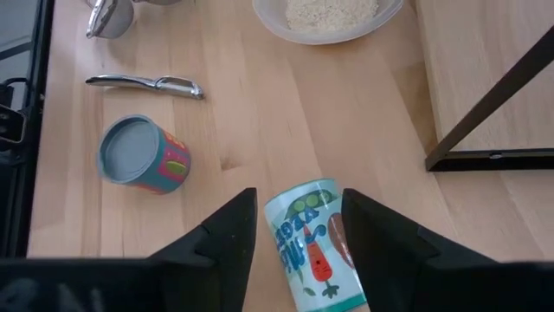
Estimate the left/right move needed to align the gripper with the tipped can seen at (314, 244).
0.014 m right

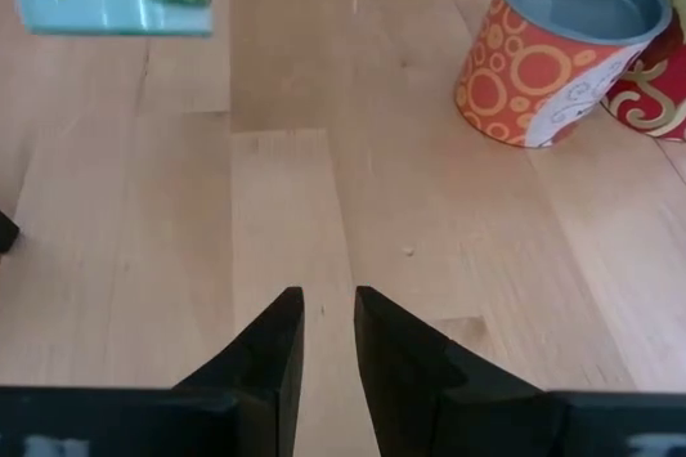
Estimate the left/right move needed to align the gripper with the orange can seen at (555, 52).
0.092 m right

